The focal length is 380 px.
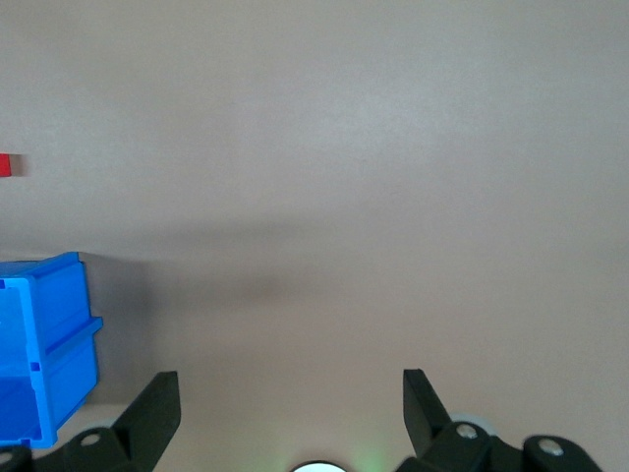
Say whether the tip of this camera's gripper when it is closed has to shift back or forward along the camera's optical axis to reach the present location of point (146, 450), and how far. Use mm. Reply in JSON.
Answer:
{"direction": "back", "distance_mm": 43}

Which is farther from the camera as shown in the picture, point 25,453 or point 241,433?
point 241,433

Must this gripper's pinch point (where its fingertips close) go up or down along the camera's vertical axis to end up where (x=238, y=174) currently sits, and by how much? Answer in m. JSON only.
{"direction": "up", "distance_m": 0.160}

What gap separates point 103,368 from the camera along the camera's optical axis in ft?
2.202

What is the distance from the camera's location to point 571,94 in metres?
0.578

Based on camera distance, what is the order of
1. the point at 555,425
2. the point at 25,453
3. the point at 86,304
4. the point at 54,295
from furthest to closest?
the point at 555,425
the point at 86,304
the point at 54,295
the point at 25,453

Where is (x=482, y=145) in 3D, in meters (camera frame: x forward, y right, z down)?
(0.594, 0.260, -0.145)

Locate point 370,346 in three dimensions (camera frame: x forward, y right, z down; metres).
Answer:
(0.661, 0.093, 0.190)

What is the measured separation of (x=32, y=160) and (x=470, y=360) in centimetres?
80.1

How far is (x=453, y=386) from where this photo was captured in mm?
675

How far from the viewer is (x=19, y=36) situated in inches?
22.25

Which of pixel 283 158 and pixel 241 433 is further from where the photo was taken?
pixel 241 433

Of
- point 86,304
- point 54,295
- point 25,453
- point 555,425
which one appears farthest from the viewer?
point 555,425

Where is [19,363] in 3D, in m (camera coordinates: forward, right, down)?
(0.659, -0.520, 0.220)

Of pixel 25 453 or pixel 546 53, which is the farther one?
pixel 546 53

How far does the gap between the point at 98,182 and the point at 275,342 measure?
0.393 m

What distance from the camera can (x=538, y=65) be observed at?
57.0 centimetres

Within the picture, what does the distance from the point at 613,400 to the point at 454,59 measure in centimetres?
66.0

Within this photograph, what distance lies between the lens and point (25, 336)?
649 mm

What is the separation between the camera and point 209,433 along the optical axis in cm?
69.6

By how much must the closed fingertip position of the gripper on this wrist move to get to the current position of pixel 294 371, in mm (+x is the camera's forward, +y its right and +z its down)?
(507, -29, 176)

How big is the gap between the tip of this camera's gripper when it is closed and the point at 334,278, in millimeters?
475

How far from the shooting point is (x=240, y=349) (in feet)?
2.175

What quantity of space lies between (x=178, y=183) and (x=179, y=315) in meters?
0.225

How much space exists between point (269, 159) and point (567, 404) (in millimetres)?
682

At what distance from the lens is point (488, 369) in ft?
2.194

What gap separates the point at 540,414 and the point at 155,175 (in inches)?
31.10
